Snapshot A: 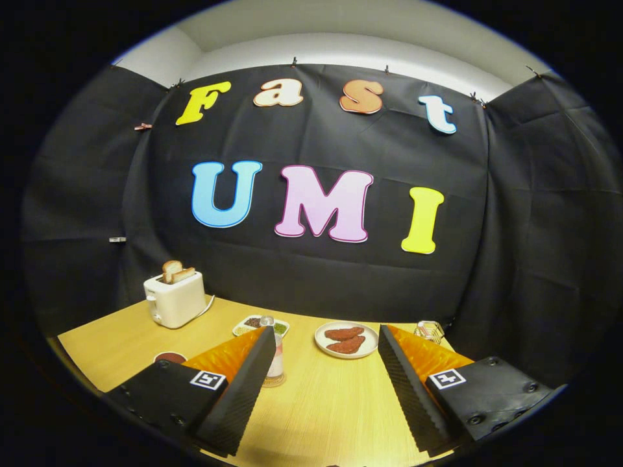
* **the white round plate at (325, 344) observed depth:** 537 mm.
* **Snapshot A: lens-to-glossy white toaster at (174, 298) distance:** 511 mm.
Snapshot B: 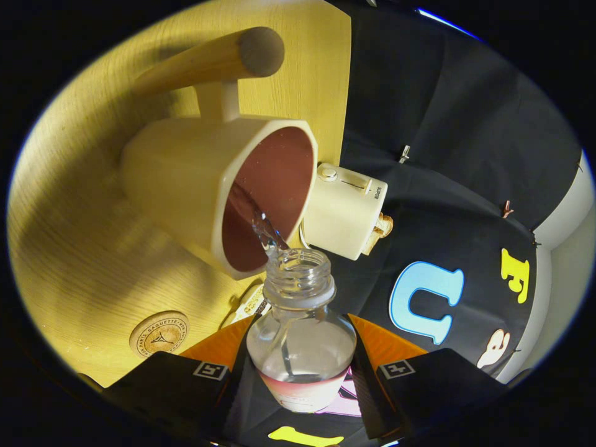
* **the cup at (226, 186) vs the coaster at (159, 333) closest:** The cup.
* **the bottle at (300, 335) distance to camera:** 88 mm.
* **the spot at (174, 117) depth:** 106 mm.
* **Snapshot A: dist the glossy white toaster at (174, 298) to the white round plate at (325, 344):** 473 mm.
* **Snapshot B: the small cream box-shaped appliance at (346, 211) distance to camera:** 363 mm.
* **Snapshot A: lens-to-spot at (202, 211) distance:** 821 mm.
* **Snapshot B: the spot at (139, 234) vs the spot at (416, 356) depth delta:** 57 mm.
